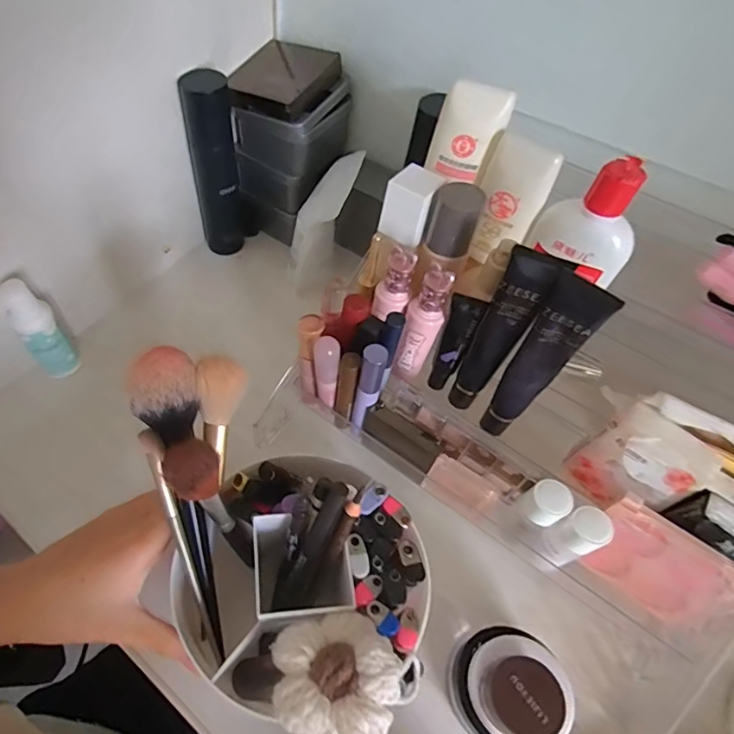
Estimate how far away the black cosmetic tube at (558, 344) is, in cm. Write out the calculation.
Opposite edges: (609, 292), (481, 429)
Physical span ≈ 11.8 cm
Span in pixels = √((609 - 481)² + (429 - 292)²) = 187 px
Focal length ≈ 490 px
Depth = focal length × physical span / span in pixels = 490 × 11.8 / 187 = 30.9 cm
